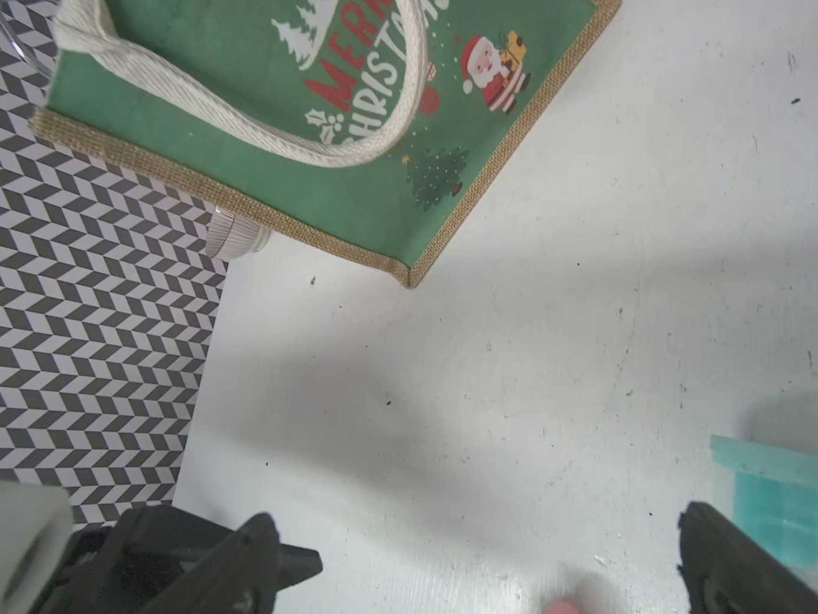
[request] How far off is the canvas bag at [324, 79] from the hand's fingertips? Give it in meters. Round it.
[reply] 0.23
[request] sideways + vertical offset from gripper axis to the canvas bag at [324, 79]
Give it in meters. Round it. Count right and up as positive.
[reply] [-0.08, 0.09]
